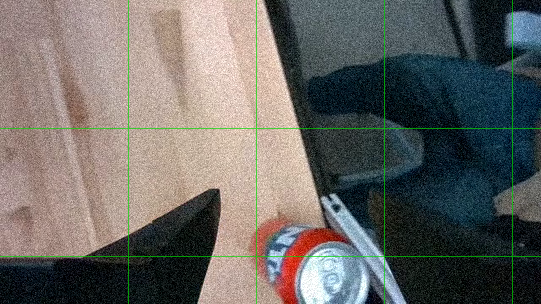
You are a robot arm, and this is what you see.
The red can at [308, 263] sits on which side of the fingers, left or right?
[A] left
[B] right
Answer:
B
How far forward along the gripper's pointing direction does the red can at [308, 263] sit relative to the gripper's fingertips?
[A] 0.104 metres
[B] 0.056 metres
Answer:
B
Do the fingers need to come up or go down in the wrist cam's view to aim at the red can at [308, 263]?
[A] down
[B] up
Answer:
A
